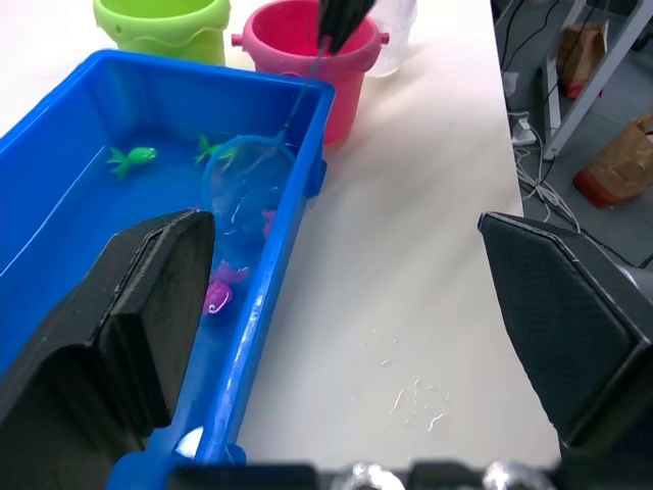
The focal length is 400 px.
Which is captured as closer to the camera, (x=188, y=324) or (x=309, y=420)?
(x=188, y=324)

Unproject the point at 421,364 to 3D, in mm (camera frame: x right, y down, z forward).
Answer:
(63, 79, 264)

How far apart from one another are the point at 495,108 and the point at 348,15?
0.820 feet

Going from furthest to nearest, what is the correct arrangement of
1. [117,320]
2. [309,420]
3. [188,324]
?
[309,420], [188,324], [117,320]

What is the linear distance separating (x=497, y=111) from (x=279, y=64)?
10.49 inches

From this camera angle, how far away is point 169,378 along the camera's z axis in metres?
0.069

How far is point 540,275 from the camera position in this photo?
0.075 m

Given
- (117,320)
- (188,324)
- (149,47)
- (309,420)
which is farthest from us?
(149,47)

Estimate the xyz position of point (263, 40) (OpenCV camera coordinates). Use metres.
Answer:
(-0.053, -0.174, 0.337)

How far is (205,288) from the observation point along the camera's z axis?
0.091m

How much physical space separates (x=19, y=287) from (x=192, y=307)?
0.244m

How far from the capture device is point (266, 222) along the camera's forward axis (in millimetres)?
287

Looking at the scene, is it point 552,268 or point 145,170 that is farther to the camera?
point 145,170

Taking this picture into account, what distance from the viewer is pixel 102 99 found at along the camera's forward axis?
0.313 meters

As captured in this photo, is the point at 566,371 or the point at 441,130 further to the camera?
the point at 441,130

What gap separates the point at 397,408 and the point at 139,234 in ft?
0.711

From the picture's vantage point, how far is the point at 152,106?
1.093 feet

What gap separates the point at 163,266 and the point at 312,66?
0.273 meters

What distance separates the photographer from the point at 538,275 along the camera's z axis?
2.96 inches

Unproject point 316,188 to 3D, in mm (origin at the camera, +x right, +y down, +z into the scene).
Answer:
(-8, -48, 336)

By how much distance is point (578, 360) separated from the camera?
0.065 meters

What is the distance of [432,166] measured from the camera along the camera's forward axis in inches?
15.09

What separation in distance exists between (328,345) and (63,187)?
226mm
